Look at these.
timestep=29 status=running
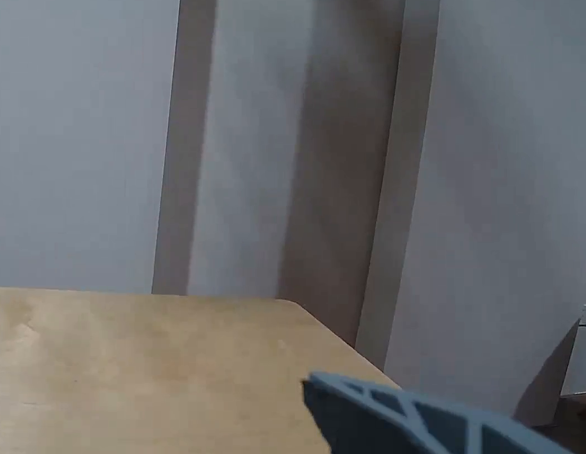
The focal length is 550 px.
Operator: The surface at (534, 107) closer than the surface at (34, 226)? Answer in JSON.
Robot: {"estimate": false}
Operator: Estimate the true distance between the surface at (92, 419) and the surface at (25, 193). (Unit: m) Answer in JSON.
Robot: {"estimate_m": 1.10}
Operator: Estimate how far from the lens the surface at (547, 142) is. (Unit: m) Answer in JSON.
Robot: {"estimate_m": 1.95}
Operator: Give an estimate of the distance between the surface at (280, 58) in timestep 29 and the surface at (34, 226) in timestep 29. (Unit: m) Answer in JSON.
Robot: {"estimate_m": 0.92}
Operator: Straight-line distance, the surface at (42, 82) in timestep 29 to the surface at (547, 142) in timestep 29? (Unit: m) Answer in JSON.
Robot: {"estimate_m": 1.62}
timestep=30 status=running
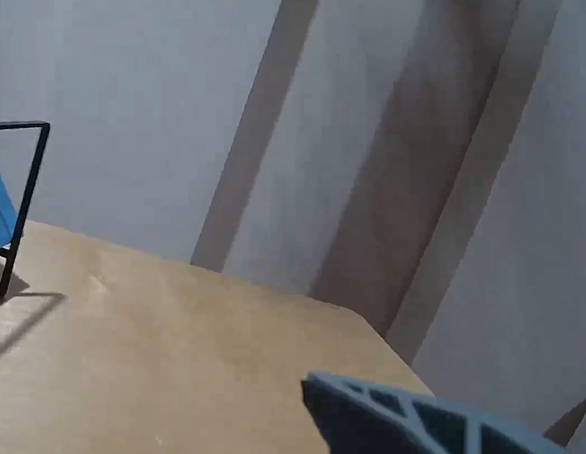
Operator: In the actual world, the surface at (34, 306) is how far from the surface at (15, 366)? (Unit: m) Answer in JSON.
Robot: {"estimate_m": 0.09}
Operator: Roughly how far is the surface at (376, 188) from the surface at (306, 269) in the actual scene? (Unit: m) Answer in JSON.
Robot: {"estimate_m": 0.34}
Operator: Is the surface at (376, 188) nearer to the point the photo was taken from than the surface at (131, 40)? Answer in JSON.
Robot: {"estimate": false}
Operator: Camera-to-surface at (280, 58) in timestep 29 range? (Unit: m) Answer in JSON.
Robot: {"estimate_m": 1.72}
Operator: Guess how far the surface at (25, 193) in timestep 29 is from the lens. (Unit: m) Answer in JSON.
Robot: {"estimate_m": 1.29}
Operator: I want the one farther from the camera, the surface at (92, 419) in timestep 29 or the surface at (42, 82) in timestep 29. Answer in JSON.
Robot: {"estimate": "surface at (42, 82) in timestep 29"}
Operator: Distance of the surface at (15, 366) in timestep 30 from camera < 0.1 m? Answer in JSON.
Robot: {"estimate": false}
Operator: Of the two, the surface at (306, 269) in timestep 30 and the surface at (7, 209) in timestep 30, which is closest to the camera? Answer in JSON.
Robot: {"estimate": "surface at (7, 209) in timestep 30"}
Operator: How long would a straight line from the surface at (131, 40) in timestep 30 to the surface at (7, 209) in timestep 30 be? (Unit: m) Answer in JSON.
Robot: {"estimate_m": 1.03}
